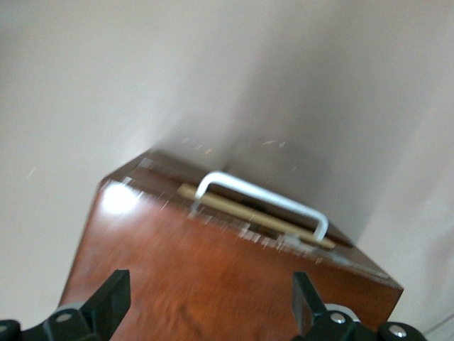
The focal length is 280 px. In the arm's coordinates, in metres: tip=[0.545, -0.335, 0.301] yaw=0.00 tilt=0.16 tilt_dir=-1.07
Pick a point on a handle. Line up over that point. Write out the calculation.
Handle: pixel (223, 179)
Going straight down, the gripper lands at: (209, 206)
Error right in the picture ≈ 0.017 m
Error up in the picture ≈ 0.020 m
Picture right, in the arm's axes = (cos(yaw), sin(yaw)) = (cos(0.00), sin(0.00)) = (1.000, 0.000)
Picture up, in the arm's axes = (-sin(yaw), cos(yaw)) = (0.000, 1.000)
Move = error right · picture right + error up · picture up = 0.017 · (1.000, 0.000) + 0.020 · (0.000, 1.000) = (0.017, 0.020) m
New position = tip + move = (0.545, -0.335) + (0.017, 0.020) = (0.562, -0.315) m
Distance to move = √(0.017² + 0.020²) = 0.026 m
Lined up to begin with (within 0.02 m)? 0.026 ≥ 0.02, so no
